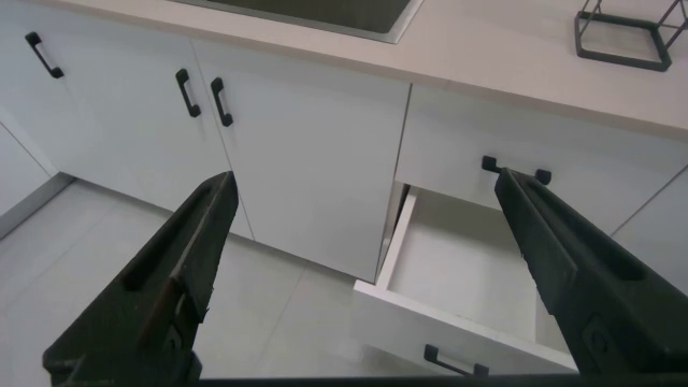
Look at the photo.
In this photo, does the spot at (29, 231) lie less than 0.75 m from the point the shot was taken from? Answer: No
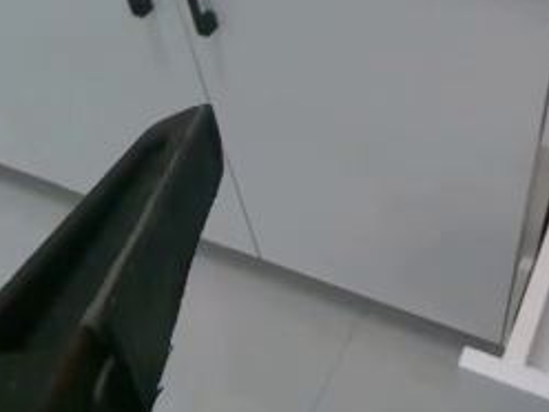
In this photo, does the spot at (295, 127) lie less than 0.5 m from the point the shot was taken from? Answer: No
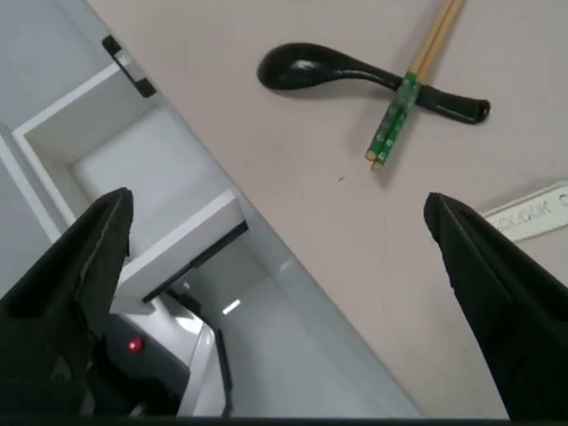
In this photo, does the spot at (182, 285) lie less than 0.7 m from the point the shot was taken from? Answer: No
